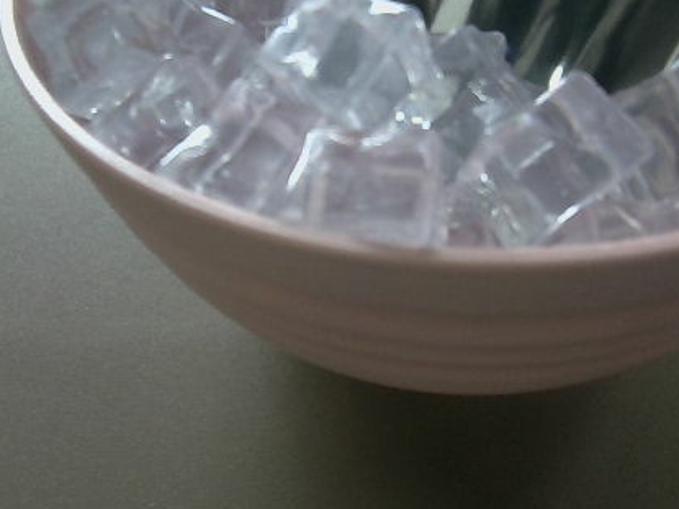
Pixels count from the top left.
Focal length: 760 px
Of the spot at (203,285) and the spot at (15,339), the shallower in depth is the spot at (203,285).
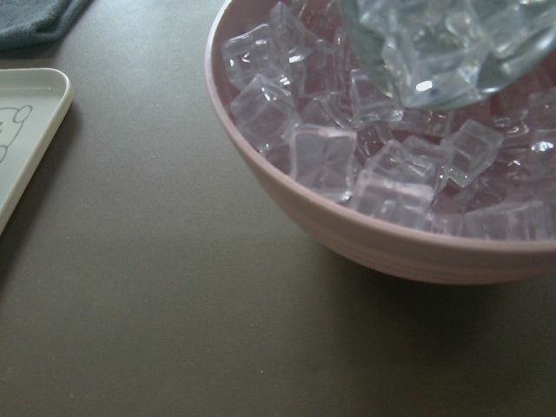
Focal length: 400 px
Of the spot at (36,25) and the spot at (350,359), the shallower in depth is the spot at (350,359).
